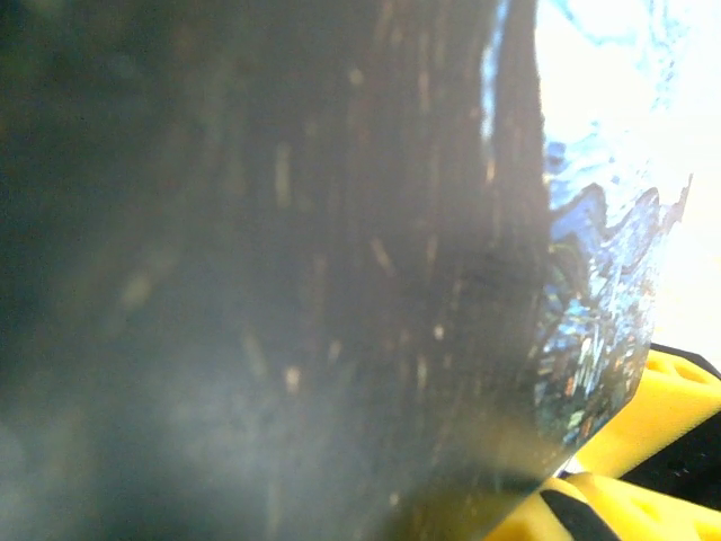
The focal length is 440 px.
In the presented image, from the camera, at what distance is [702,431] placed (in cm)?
14.5

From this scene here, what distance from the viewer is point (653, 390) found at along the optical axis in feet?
0.441

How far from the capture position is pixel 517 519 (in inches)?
2.30

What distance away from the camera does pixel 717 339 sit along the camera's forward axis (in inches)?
19.53

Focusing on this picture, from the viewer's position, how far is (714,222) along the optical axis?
0.487 meters

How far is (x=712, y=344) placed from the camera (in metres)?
0.498

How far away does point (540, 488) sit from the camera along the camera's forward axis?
0.063 m

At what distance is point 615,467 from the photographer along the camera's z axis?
0.152m

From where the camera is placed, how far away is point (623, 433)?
144 mm
